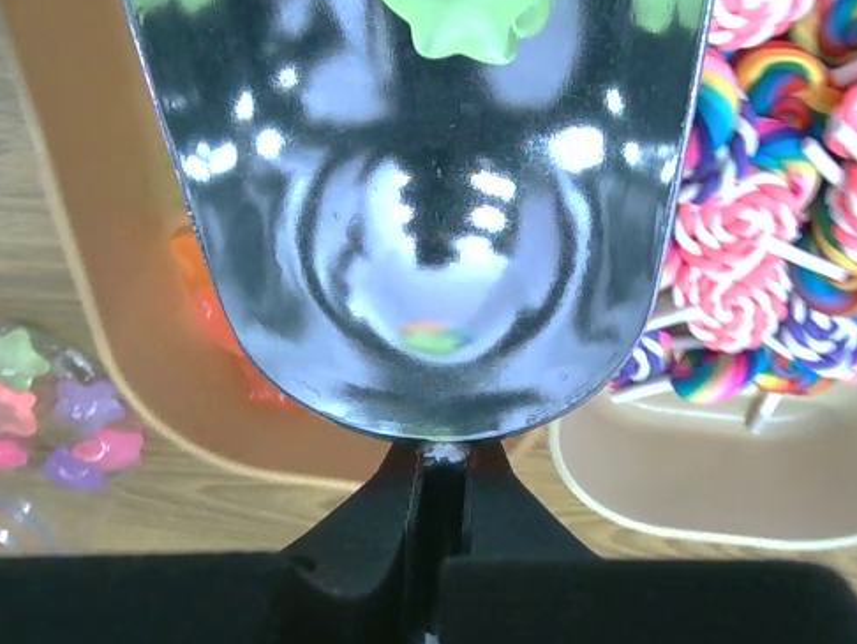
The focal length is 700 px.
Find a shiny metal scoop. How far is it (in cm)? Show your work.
Position in the image: (432, 232)
Endpoints: (180, 178), (676, 178)
Size in pixels = 676 − 180 = 496 px
Real size ≈ 5.7 cm
Distance from the camera = focal length × real size ÷ size in pixels = 700 × 5.7 ÷ 496 = 8.0 cm
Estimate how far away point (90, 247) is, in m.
0.143
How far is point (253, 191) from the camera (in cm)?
8.0
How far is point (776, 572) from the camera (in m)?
0.034
